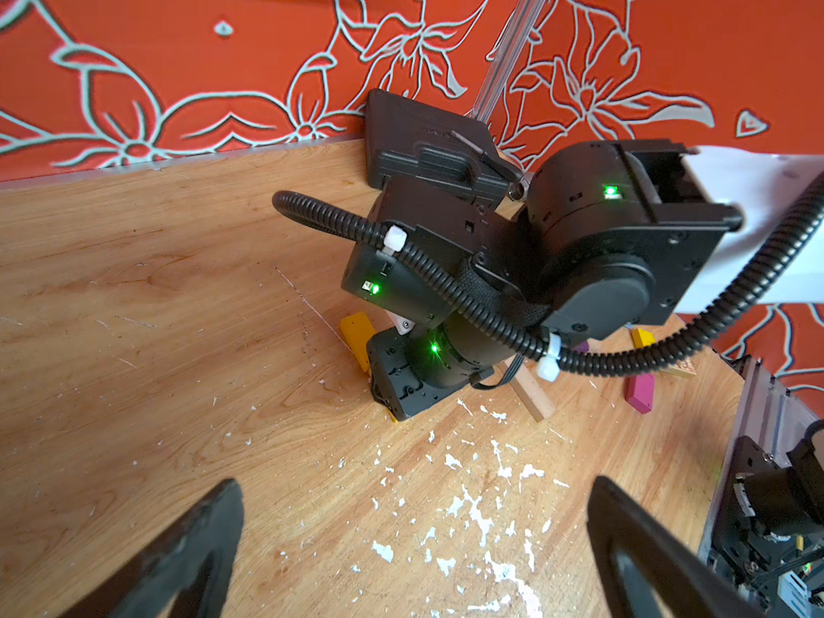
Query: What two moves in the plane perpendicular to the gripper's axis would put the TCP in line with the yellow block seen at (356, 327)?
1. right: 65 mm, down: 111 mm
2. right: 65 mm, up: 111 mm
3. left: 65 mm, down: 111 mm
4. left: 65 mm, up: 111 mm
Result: 3
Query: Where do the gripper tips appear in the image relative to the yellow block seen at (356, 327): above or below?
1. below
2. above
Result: 1
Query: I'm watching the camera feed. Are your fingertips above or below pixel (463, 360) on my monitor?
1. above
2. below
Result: 2
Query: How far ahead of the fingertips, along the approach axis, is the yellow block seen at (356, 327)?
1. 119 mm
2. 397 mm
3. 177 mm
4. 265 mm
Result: 4
